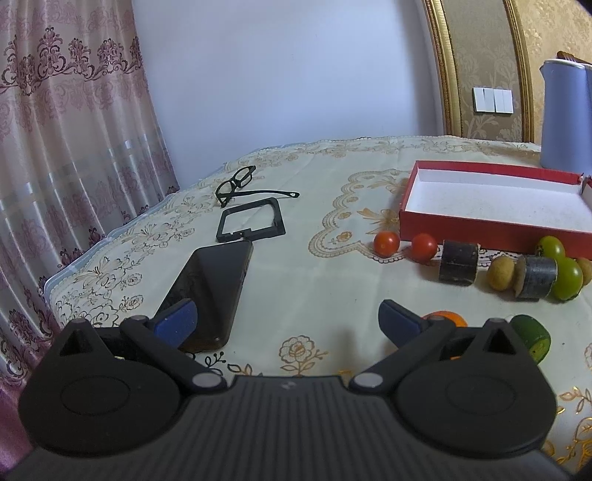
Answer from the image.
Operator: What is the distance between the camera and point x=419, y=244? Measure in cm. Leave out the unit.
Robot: 23.4
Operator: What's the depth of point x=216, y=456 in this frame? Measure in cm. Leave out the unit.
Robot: 3.7
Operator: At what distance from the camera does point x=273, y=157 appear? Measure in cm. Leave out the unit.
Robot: 73.3
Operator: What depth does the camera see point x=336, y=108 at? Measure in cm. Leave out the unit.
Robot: 96.5
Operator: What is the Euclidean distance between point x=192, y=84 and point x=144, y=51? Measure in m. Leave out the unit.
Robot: 0.355
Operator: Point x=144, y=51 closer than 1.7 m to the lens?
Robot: Yes
